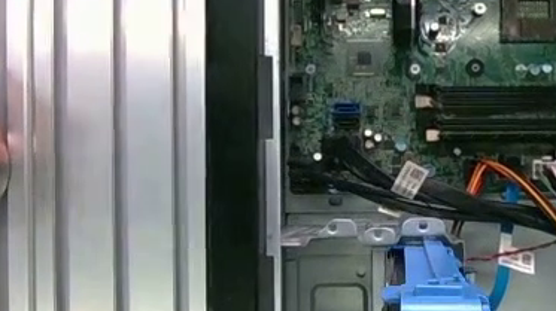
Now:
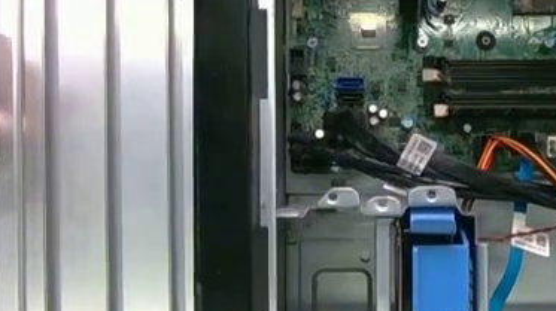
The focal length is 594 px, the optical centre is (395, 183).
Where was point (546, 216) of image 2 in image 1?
[530, 236]
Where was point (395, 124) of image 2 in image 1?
[390, 147]
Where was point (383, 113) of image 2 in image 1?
[378, 137]
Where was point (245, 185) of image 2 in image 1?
[252, 218]
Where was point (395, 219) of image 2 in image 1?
[390, 248]
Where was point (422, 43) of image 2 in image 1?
[415, 71]
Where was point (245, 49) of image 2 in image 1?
[252, 94]
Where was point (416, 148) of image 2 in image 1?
[409, 174]
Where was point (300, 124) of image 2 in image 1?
[299, 147]
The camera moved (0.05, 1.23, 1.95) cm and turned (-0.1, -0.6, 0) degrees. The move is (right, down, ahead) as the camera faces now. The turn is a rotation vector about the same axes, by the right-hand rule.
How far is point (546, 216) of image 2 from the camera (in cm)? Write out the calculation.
In image 1: (530, 236)
Lens distortion: small
With the camera's turn undone = (530, 236) rotated by (0.1, 0.6, 0) degrees = (537, 235)
Disparity in y = 235 - 216 = 19 px
Pixels from centre = 235 - 183 = 52 px
Depth = (focal length * move down - pixels from centre * move ahead) / disparity = (594 * 1.23 - 52 * 1.95) / 19 = (730.62 - 101.4) / 19 = 629.22 / 19 = 33.1 cm
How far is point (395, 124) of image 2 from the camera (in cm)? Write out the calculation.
In image 1: (390, 147)
Lens distortion: small
With the camera's turn undone = (390, 147) rotated by (0.1, 0.6, 0) degrees = (396, 146)
Disparity in y = 146 - 124 = 22 px
Pixels from centre = 146 - 183 = -37 px
Depth = (focal length * move down - pixels from centre * move ahead) / disparity = (594 * 1.23 - (-37) * 1.95) / 22 = (730.62 - (-72.15)) / 22 = 802.77 / 22 = 36.5 cm
